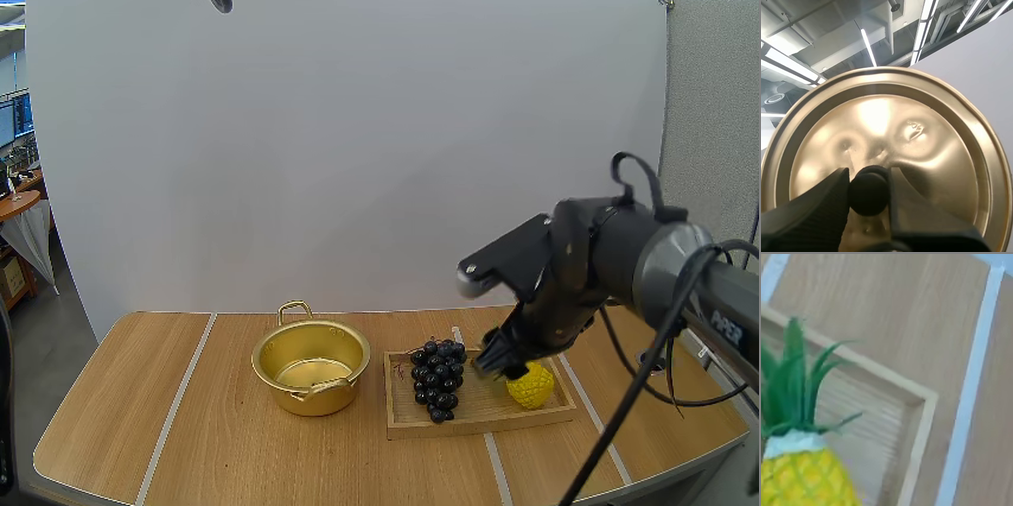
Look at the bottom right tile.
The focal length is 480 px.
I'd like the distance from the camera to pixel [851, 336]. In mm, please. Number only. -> 340
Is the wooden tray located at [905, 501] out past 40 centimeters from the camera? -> nope
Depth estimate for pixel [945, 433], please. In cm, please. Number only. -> 34.5
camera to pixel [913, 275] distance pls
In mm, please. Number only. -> 386
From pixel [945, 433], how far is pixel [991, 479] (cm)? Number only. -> 4.7
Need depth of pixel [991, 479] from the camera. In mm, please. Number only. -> 349
